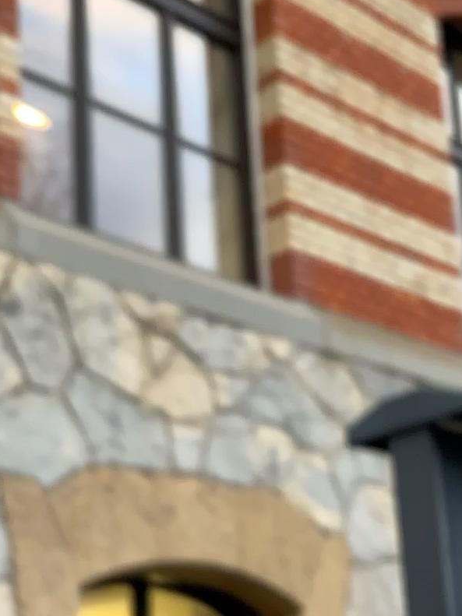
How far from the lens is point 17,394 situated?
16.3 feet

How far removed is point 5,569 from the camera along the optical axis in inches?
184

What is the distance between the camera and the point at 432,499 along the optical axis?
6.46 ft

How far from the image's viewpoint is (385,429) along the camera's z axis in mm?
1971
